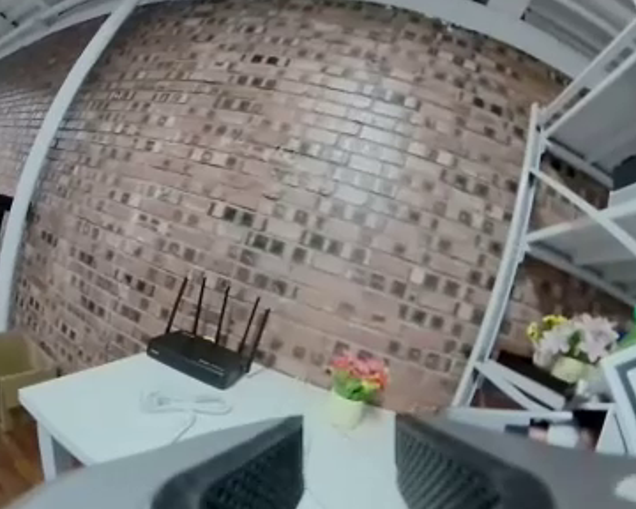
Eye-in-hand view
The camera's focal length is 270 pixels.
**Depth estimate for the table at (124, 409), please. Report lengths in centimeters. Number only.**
37.5

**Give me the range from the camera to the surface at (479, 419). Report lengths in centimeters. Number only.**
13.9

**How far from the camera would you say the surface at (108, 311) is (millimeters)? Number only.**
917

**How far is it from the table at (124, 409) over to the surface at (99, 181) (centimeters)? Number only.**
107.3

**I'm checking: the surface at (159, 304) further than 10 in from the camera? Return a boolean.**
true

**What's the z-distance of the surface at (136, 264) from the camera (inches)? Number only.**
36.4

